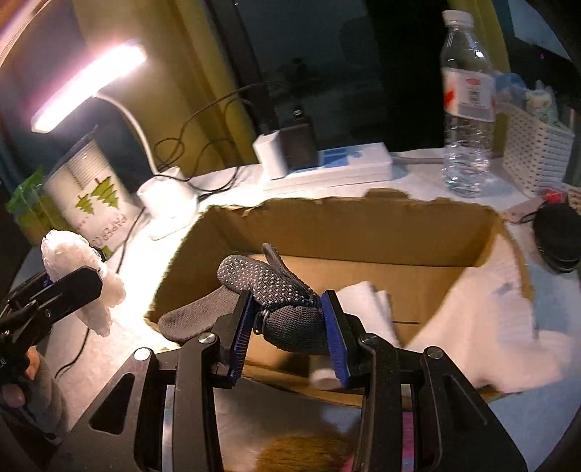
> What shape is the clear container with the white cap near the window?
It is roughly cylindrical, narrowing to a neck at the top.
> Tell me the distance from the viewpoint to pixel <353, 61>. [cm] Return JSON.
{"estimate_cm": 54.2}
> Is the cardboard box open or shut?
The cardboard box is open at the top.
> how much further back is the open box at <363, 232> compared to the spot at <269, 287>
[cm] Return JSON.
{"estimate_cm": 5.1}
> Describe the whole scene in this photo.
Black gripper fingers reach towards a cardboard box on a light-coloured tabletop, with dark grey textured fabric at the fingertips and white material also in the box. Behind it are a lit lamp, a clear plastic bottle, a white woven basket and some black cables. A window and yellowish curtains are in the background.
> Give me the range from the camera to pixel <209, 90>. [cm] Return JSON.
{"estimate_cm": 40.5}
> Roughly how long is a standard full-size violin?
A full-size violin is about 60 centimetres long.
